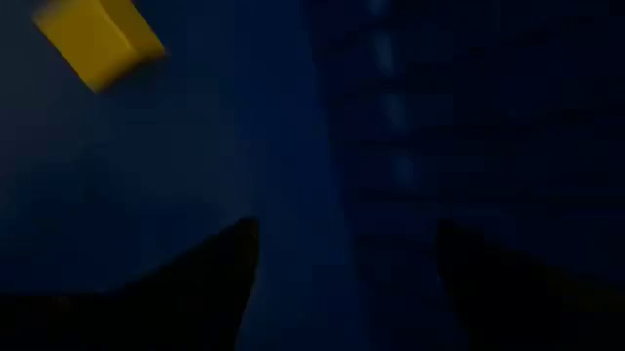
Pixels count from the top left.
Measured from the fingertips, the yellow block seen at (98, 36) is 130 millimeters away.
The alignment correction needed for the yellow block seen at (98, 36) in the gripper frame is 102 millimeters to the left and 65 millimeters up.
